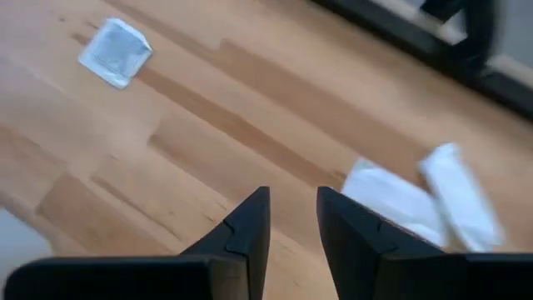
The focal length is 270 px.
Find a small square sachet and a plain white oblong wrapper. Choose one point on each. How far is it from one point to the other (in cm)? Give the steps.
Small square sachet: pixel (117, 52), depth ≈ 23.5 cm
Plain white oblong wrapper: pixel (454, 184), depth ≈ 22.0 cm
Difference across the image ≈ 30.8 cm
Depth difference = 23.5 - 22.0 = 1.5 cm
Total distance = sqrt(difference across the image^2 + depth difference^2) = sqrt(30.8^2 + 1.5^2) = 30.8 cm
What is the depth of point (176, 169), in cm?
22.3
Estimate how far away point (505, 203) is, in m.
0.223
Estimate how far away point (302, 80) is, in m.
0.235
